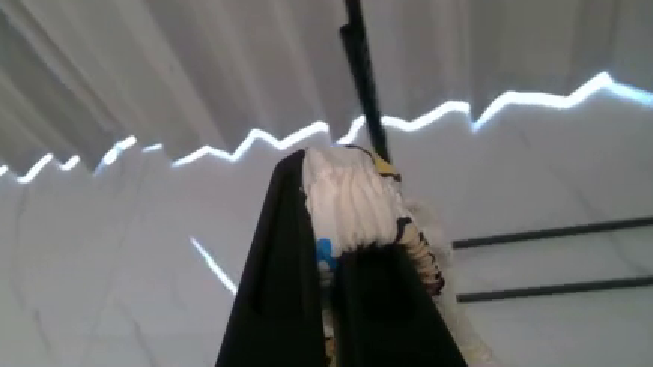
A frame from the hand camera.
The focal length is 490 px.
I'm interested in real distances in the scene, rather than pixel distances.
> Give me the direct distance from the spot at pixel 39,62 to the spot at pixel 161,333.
91.8 cm
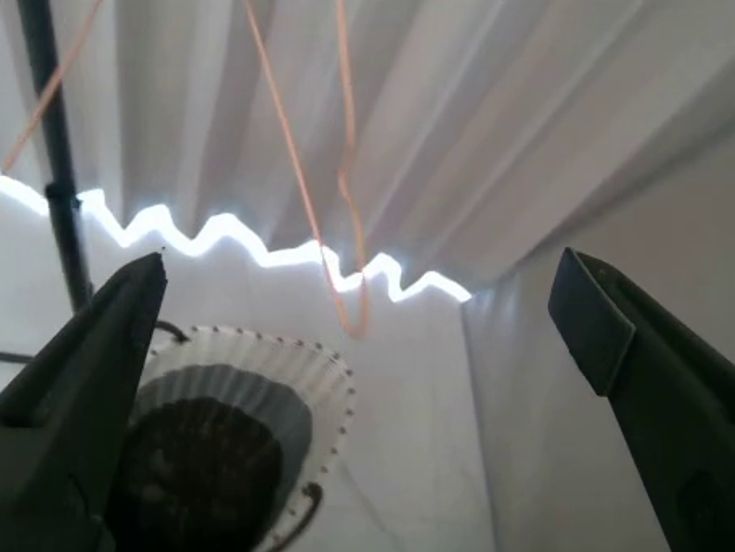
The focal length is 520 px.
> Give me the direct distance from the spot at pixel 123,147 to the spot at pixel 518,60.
82.3 cm
